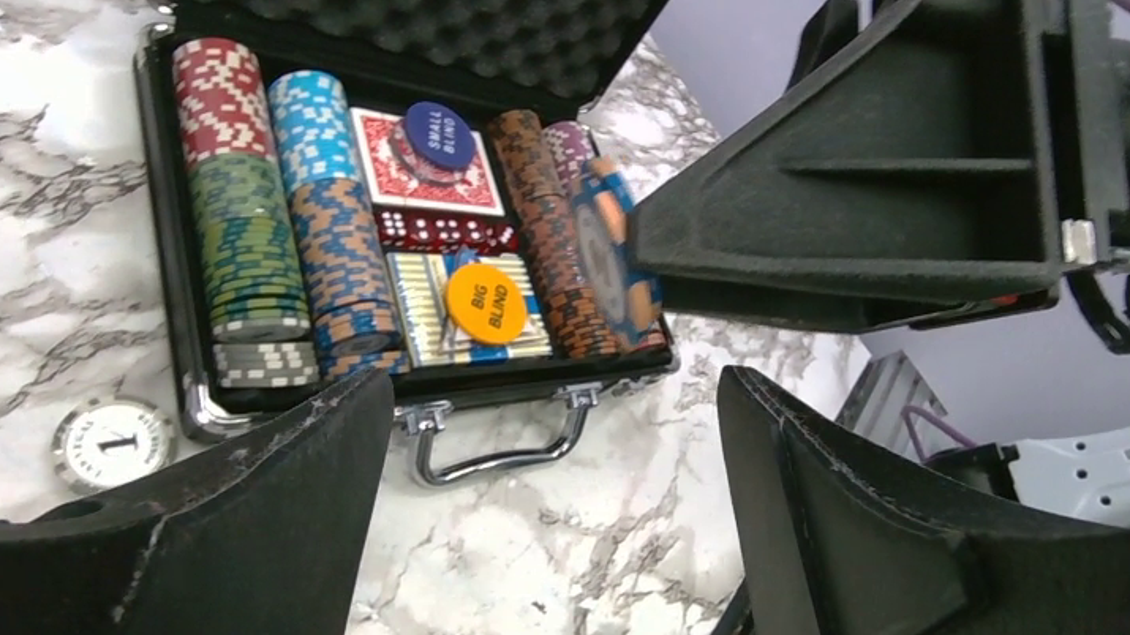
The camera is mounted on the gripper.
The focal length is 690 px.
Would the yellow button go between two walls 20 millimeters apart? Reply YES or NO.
NO
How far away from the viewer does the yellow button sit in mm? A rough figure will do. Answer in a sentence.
The yellow button sits about 372 millimeters away.
